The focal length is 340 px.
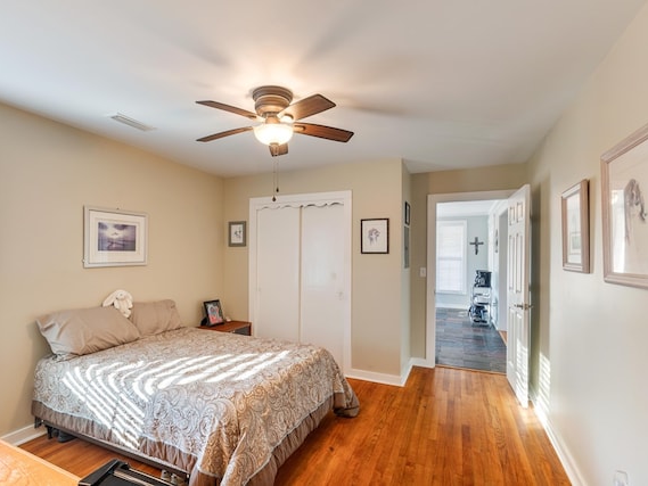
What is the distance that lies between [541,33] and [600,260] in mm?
1175

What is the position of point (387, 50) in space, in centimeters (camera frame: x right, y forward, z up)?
(32, 174, 97)

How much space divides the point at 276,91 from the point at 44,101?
5.41 feet

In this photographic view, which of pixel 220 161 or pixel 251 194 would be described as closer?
pixel 220 161

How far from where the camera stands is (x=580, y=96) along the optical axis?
7.23 ft

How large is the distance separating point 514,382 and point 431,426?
126cm

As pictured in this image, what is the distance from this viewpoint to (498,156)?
361 cm

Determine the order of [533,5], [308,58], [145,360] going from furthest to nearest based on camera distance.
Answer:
[145,360] → [308,58] → [533,5]

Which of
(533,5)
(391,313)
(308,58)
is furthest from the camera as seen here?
(391,313)

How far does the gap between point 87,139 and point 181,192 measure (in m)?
1.15

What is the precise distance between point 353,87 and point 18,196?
98.2 inches

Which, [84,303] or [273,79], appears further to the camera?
[84,303]

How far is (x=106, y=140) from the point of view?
302cm

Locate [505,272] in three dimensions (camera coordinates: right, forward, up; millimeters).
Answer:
(3159, 6151, -520)

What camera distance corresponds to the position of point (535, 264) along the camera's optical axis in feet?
11.0

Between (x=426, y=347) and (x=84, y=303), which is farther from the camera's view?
(x=426, y=347)

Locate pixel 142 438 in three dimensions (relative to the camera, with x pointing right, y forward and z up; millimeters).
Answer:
(-1059, 1940, -1143)

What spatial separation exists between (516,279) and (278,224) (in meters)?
2.67

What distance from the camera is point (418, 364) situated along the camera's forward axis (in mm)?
4334

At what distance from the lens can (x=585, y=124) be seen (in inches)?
83.3

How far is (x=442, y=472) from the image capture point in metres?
2.24

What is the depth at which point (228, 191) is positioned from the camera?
4569 millimetres

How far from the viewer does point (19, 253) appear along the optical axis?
2374 mm
